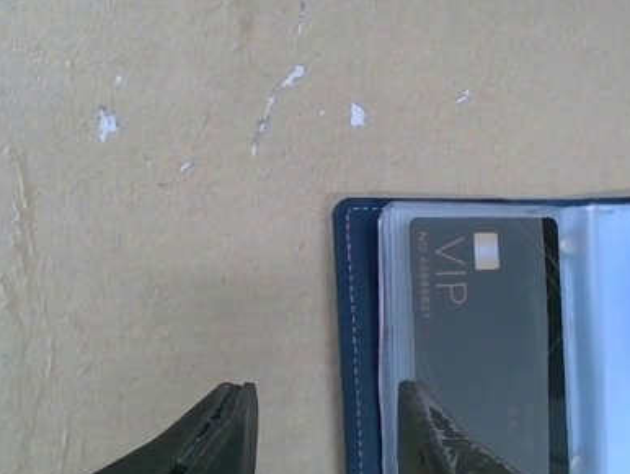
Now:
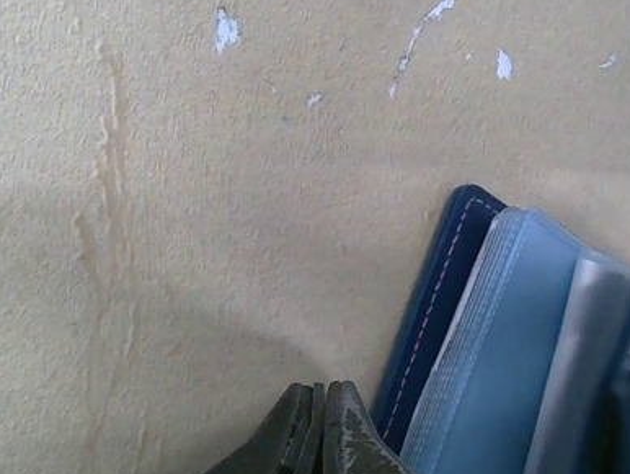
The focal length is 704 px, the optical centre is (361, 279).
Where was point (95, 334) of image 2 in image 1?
[21, 362]
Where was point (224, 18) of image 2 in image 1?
[104, 115]
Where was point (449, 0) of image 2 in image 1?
[299, 71]
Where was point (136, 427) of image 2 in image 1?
[59, 431]
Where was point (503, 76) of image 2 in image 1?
[357, 123]
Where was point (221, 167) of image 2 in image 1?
[111, 227]
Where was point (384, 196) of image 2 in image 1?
[255, 235]
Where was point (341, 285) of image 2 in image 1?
[224, 309]
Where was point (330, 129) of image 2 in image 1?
[201, 187]
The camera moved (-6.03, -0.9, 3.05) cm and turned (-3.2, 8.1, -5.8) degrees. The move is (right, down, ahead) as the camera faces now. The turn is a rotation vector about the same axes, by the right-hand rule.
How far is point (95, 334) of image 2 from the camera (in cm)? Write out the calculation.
Match in image 1: (21, 362)
Lens distortion: small
With the camera's turn undone = (21, 362) rotated by (3.2, -8.1, 5.8) degrees = (-115, 285)
Parallax in x = -115 - 95 = -210 px
Pixels from centre = -115 - 361 = -476 px
Depth = (focal length * move right - pixels from centre * move ahead) / parallax = (704 * (-6.03) - (-476) * 3.05) / (-210) = (-4245.12 - (-1451.8)) / (-210) = -2793.32 / (-210) = 13.3 cm
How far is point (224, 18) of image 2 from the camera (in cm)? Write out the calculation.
Match in image 1: (104, 115)
Lens distortion: small
With the camera's turn undone = (104, 115) rotated by (3.2, -8.1, 5.8) degrees = (1, 28)
Parallax in x = 1 - 224 = -223 px
Pixels from centre = 1 - 361 = -360 px
Depth = (focal length * move right - pixels from centre * move ahead) / parallax = (704 * (-6.03) - (-360) * 3.05) / (-223) = (-4245.12 - (-1098)) / (-223) = -3147.12 / (-223) = 14.1 cm
